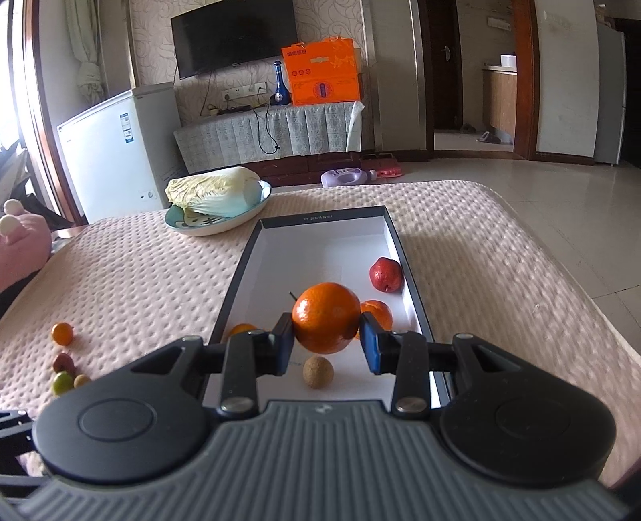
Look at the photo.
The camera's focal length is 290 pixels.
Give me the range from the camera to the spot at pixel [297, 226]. 15.7 inches or so.
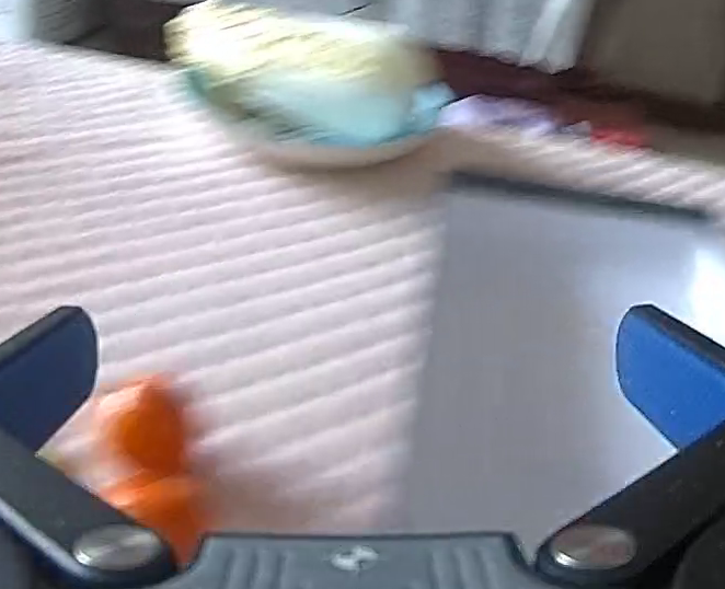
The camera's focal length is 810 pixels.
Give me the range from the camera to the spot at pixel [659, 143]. 80.5 inches or so.
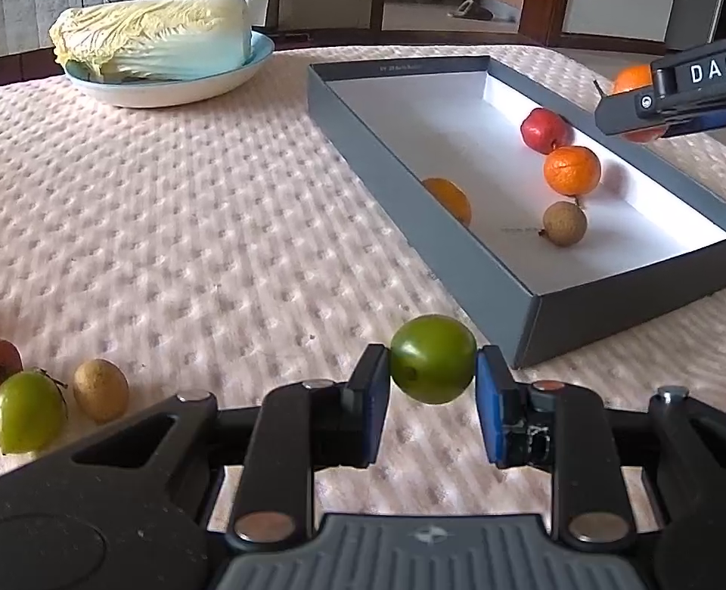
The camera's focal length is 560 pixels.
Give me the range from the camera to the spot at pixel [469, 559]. 2.3 inches or so.
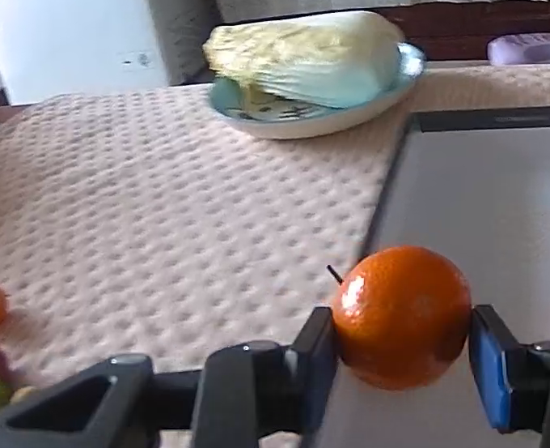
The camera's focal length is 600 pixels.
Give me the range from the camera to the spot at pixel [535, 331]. 10.6 inches or so.
